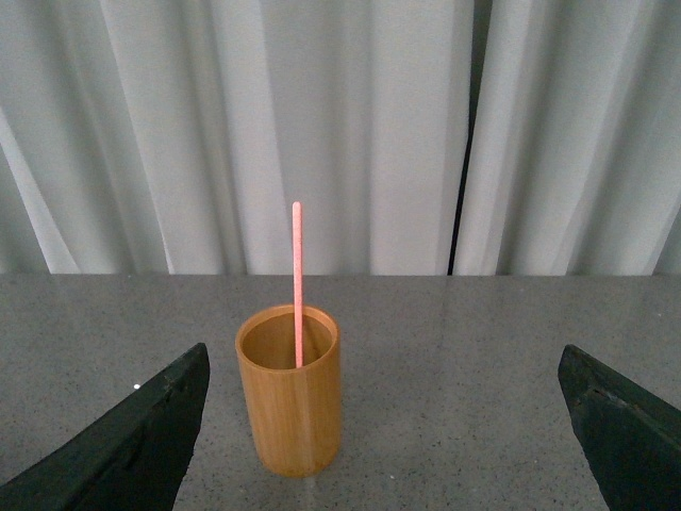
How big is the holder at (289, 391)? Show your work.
True span ≈ 14.6 cm
Opposite edges: (286, 304), (291, 476)
Span in pixels = √((291 − 286)² + (476 − 304)²) = 172 px
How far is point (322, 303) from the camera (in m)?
0.586
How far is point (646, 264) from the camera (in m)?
0.639
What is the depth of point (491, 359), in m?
0.491
